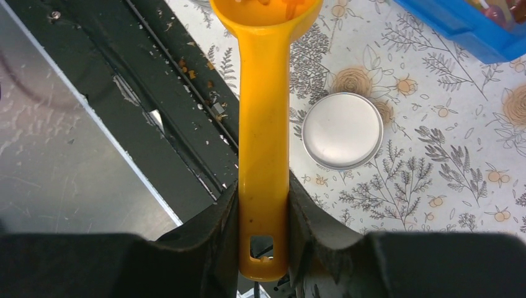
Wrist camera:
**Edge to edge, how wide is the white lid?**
8.7 cm

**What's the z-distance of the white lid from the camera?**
29.6 cm

